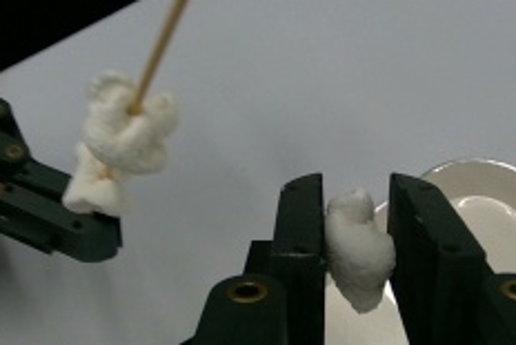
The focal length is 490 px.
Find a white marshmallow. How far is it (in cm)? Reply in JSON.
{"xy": [359, 245], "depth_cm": 8.8}
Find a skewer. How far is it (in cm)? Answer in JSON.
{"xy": [136, 105], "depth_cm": 12.6}
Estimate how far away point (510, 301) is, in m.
0.066
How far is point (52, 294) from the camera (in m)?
0.248
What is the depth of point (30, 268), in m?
0.264
